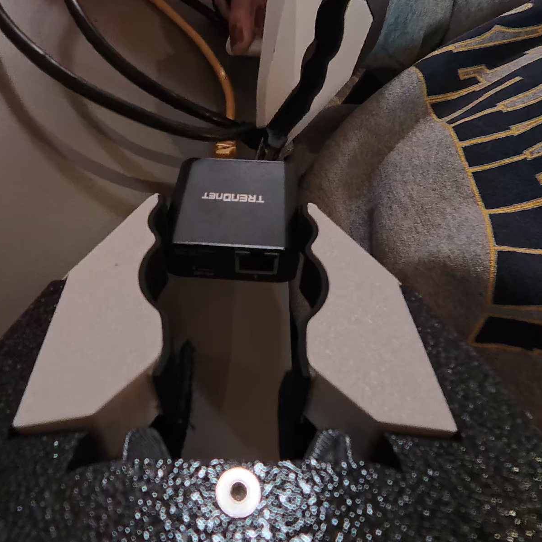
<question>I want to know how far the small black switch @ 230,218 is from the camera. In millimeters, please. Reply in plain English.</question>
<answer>That's 135 mm.</answer>
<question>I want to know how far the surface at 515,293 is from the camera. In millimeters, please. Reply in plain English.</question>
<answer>That's 223 mm.</answer>
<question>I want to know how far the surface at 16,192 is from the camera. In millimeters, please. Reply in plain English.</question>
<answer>That's 119 mm.</answer>
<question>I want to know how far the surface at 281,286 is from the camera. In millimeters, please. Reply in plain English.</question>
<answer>That's 191 mm.</answer>
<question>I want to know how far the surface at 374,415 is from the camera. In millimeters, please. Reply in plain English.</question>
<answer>That's 68 mm.</answer>
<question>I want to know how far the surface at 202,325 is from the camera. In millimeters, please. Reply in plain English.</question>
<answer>That's 152 mm.</answer>
